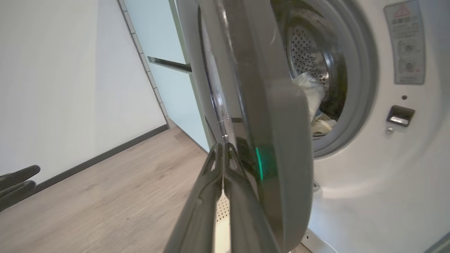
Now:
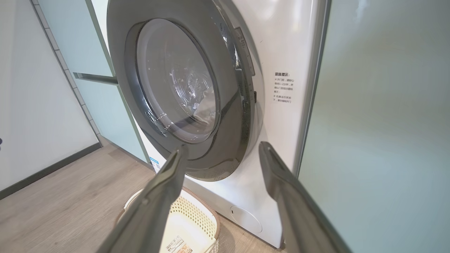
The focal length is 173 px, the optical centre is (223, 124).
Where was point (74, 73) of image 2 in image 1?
[148, 57]
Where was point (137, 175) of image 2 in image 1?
[199, 163]
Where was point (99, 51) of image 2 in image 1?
[174, 35]
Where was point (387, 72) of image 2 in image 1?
out of view
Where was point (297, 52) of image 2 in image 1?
out of view
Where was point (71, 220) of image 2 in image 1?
[141, 198]
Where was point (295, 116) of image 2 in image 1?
out of view
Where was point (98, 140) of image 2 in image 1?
[166, 122]
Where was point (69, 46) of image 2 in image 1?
[144, 30]
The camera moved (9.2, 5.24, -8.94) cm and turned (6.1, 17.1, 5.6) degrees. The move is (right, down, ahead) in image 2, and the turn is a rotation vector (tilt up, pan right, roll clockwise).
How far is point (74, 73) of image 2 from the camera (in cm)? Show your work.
In image 1: (148, 57)
Lens distortion: small
Corrected for the turn = (148, 57) rotated by (-6.1, -17.1, -5.6) degrees = (73, 78)
Shift in y = 78 - 73 = 5 px, too small to triangulate
Depth by eye ≈ 88.1 cm
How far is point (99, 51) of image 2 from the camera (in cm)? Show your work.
In image 1: (174, 35)
Lens distortion: small
Corrected for the turn = (174, 35) rotated by (-6.1, -17.1, -5.6) degrees = (106, 54)
Shift in x = 106 - 99 = 7 px, too small to triangulate
Depth by eye ≈ 58.2 cm
